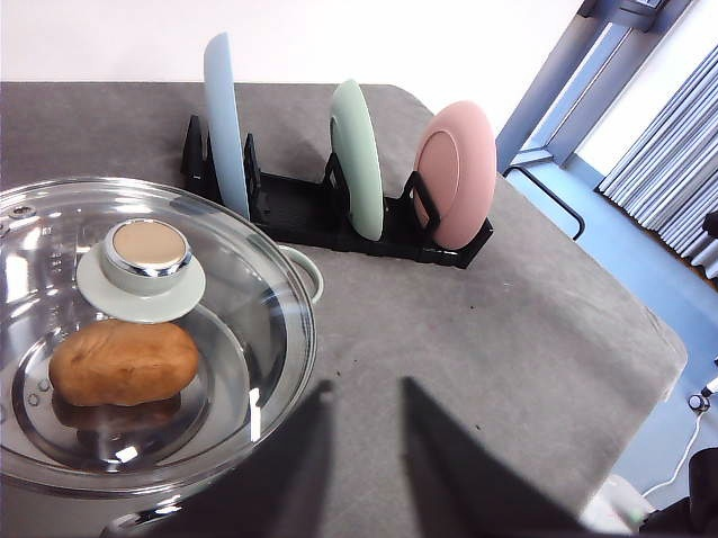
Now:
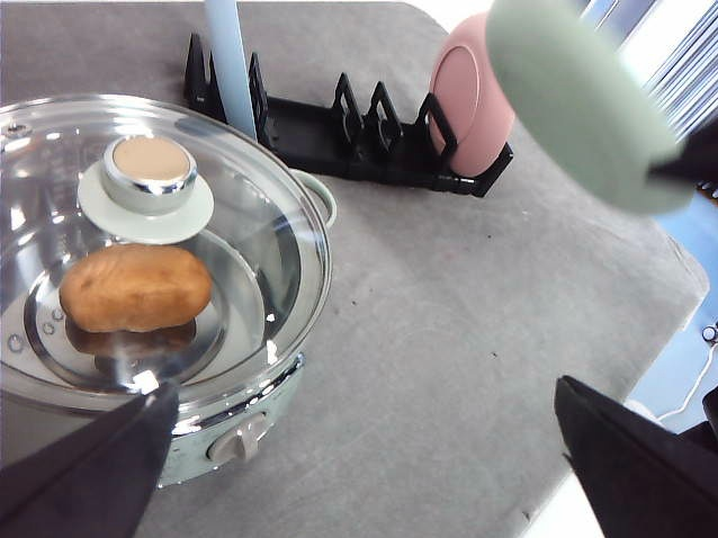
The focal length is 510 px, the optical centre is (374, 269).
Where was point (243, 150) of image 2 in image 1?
[236, 228]
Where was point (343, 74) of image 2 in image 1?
[333, 153]
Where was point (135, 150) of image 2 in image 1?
[134, 234]
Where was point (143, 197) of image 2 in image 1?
[139, 279]
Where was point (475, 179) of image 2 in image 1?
[458, 252]
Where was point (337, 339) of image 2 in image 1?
hidden
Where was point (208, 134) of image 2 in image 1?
[204, 213]
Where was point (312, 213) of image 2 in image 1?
[299, 288]
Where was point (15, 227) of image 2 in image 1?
[10, 300]
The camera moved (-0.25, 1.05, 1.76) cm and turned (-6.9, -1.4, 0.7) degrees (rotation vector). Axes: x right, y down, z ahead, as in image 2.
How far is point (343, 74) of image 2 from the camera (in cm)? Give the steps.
In image 1: (333, 153)
Lens distortion: small
Without the rotation = (333, 153) rotated by (6.9, 1.4, -0.7) degrees = (342, 87)
Parallax in y = 87 - 74 = 13 px
Pixels from centre = 87 - 269 = -182 px
Depth = (focal length * move down - pixels from centre * move ahead) / parallax = (510 * 1.05 - (-182) * 1.76) / 13 = (535.5 - (-320.32)) / 13 = 855.82 / 13 = 65.8 cm
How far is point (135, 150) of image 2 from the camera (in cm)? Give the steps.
In image 1: (134, 234)
Lens distortion: small
Without the rotation = (134, 234) rotated by (6.9, 1.4, -0.7) degrees = (145, 175)
Parallax in y = 175 - 150 = 25 px
Pixels from centre = 175 - 269 = -94 px
Depth = (focal length * move down - pixels from centre * move ahead) / parallax = (510 * 1.05 - (-94) * 1.76) / 25 = (535.5 - (-165.44)) / 25 = 700.94 / 25 = 28.0 cm
